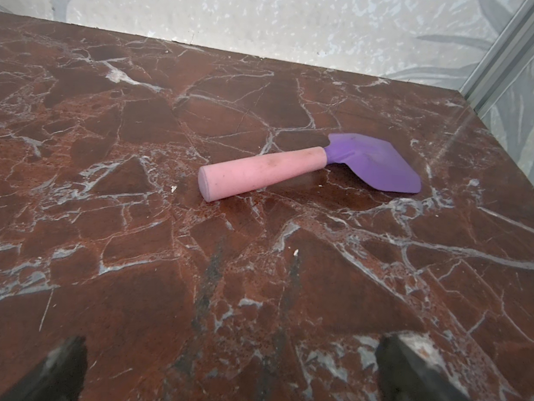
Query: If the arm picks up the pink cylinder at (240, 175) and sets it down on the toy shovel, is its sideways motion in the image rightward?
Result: Yes
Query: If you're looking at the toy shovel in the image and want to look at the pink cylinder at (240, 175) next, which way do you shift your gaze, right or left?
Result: Left
